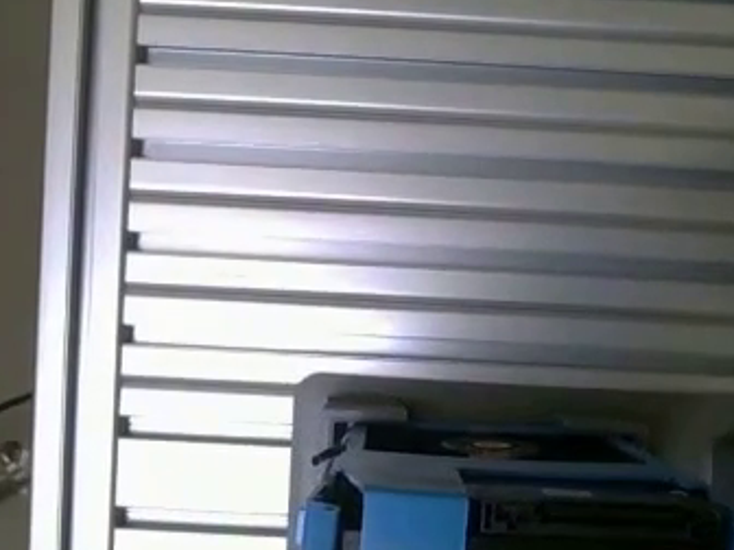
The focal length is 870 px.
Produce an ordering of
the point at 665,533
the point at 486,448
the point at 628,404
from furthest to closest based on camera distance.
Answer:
the point at 628,404 > the point at 486,448 > the point at 665,533

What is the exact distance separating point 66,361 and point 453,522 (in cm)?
22.3

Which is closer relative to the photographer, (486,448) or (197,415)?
(486,448)

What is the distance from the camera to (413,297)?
0.37 metres

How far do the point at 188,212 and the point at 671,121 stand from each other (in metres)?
0.21

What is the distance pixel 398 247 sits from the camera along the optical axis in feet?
1.22

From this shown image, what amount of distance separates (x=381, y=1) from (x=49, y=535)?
0.27 meters

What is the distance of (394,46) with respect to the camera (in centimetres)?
37.8

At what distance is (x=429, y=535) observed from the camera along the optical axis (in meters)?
0.21

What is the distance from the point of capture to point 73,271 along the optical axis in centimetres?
37.6

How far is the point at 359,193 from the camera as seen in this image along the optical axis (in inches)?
14.73

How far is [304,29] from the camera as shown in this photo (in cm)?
37.9

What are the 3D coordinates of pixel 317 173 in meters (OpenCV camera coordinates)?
(-0.021, -0.043, 0.375)

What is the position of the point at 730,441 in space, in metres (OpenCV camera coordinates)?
(0.156, 0.072, 0.360)

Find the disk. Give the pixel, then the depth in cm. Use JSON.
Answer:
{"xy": [536, 509], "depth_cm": 21.6}

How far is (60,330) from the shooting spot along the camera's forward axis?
372 mm

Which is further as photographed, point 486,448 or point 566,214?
point 566,214

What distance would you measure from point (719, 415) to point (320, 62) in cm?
23.0
